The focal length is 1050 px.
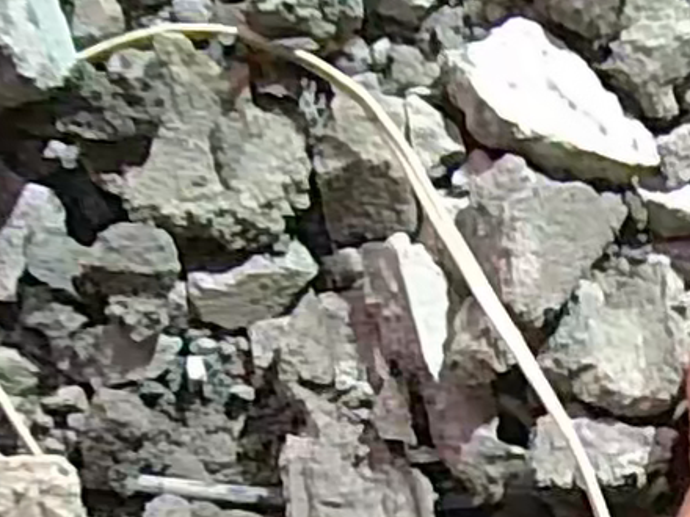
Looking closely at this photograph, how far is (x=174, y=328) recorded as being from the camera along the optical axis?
515 mm

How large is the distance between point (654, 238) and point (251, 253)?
19.7cm

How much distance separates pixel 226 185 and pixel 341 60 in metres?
0.080

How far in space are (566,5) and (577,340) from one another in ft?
0.499

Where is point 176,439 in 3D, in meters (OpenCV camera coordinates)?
(-0.084, 0.091, 0.525)

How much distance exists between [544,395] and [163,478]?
21.4cm

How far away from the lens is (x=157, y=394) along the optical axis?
1.715 feet

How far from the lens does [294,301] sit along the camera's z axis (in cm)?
51.5

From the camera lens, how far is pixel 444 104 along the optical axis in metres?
0.499

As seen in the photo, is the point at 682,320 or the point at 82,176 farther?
the point at 82,176

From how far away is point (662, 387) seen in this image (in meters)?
0.455

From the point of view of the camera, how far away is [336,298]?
0.506 metres

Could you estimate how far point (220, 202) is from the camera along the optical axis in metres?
0.494

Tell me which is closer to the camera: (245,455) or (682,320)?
(682,320)

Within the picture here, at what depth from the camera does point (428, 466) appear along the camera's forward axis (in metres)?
0.491

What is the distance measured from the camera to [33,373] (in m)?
0.522

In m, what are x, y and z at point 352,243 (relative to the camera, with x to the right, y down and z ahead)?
(0.004, -0.007, 0.508)

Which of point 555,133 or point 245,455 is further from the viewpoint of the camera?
point 245,455

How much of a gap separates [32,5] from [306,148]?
0.132m

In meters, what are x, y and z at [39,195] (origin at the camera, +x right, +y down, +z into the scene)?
(-0.143, -0.029, 0.507)

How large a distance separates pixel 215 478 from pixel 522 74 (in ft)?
0.816
